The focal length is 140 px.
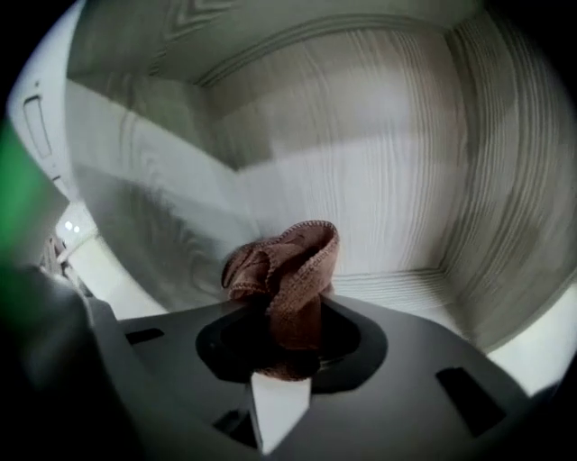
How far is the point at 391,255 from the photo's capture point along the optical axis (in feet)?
0.473

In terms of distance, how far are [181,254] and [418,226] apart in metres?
0.222

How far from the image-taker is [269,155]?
0.121m

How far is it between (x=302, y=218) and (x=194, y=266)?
112mm

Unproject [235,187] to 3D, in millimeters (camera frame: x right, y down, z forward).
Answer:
(-61, -43, 141)

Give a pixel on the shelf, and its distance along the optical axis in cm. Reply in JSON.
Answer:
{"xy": [379, 136], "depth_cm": 9.0}

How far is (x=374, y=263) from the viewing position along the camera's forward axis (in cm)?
15.7

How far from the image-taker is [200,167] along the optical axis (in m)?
0.099

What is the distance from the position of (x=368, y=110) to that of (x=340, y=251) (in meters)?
0.147

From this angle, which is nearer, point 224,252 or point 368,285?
point 224,252

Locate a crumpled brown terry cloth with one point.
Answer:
(287, 263)

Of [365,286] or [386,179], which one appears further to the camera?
[365,286]

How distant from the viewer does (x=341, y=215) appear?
0.447 ft

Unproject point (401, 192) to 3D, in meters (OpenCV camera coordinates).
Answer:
(0.105, -0.033, 0.107)

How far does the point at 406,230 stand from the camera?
124mm

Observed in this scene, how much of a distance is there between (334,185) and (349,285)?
13.1 centimetres

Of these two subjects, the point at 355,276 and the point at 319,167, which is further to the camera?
the point at 355,276

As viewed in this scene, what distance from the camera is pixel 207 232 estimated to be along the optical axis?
105 millimetres

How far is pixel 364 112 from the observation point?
83mm
